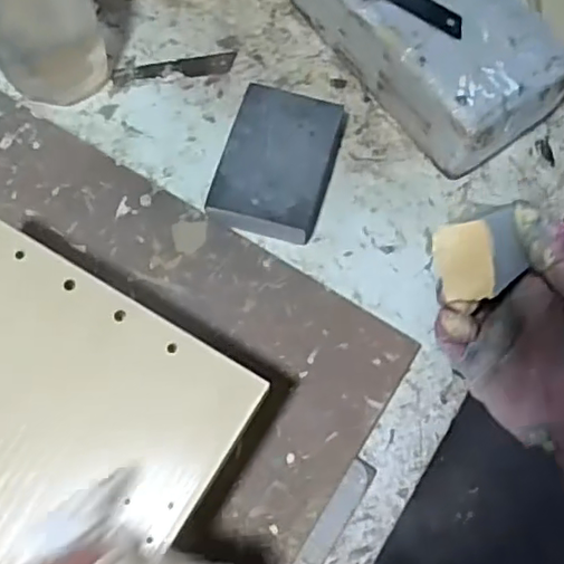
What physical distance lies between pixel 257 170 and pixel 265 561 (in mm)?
240

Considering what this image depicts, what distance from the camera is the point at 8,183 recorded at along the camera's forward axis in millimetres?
454

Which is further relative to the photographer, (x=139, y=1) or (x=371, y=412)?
(x=139, y=1)

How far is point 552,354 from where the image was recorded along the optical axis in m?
0.316

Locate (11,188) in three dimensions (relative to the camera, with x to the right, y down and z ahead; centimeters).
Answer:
(-18.2, -6.3, 45.2)

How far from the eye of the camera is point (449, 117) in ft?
1.366

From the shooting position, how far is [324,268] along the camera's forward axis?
17.61 inches

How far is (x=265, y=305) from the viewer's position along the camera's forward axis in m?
0.423

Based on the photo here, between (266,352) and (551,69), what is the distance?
0.838 feet

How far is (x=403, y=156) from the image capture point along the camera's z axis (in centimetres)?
47.6

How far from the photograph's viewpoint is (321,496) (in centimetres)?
38.5

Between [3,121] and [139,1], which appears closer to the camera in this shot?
[3,121]

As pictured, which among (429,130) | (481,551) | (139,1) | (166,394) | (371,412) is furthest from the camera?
(481,551)

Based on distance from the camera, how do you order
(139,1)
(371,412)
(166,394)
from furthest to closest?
(139,1)
(371,412)
(166,394)

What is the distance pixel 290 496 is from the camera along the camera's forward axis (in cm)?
38.5

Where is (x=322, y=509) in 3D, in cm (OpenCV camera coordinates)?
(2.3, 13.1, 38.4)

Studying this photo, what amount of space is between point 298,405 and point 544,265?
6.63 inches

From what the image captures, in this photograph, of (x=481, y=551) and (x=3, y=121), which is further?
(x=481, y=551)

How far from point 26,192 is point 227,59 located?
0.177 m

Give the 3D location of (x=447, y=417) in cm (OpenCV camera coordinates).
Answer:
(10.2, 8.4, 41.1)

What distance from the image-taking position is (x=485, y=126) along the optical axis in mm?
412

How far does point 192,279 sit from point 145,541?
0.171 m

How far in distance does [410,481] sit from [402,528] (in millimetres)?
910
